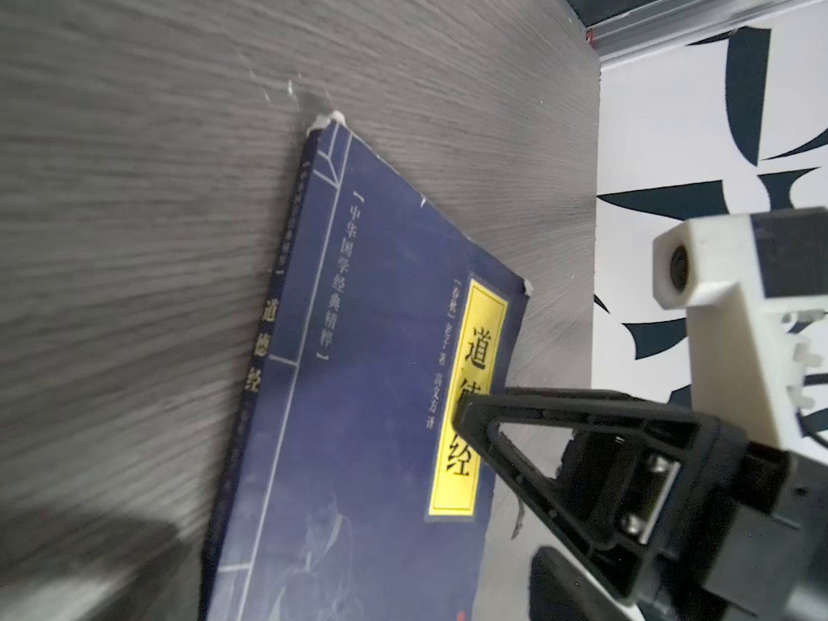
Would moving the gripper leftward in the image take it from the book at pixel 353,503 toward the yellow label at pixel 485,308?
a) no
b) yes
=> a
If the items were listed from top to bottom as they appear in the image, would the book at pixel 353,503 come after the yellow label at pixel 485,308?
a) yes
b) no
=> a
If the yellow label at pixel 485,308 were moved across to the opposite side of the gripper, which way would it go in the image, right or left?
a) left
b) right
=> a
